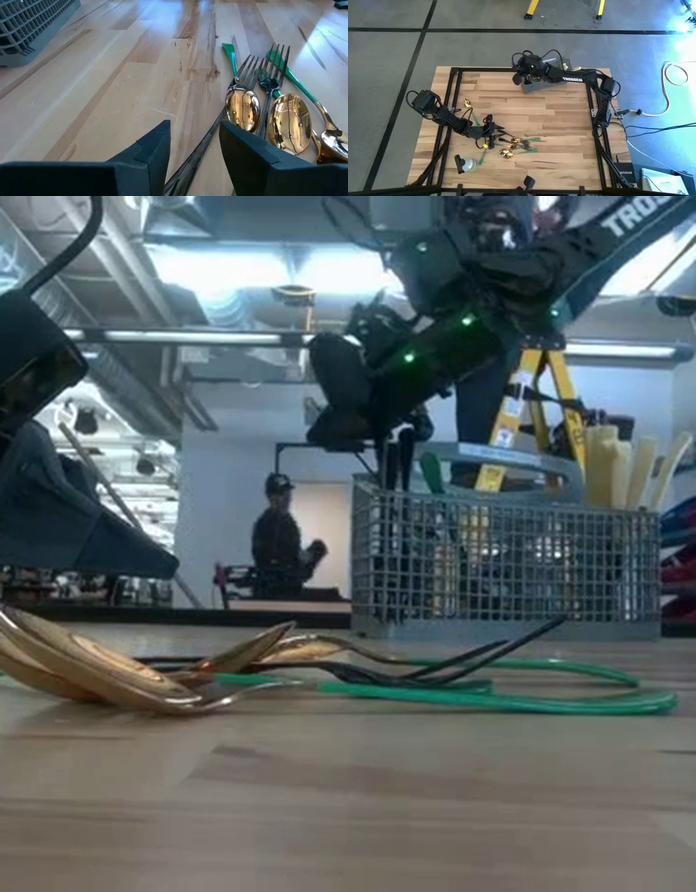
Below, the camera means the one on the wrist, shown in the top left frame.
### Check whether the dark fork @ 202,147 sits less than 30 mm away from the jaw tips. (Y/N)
N

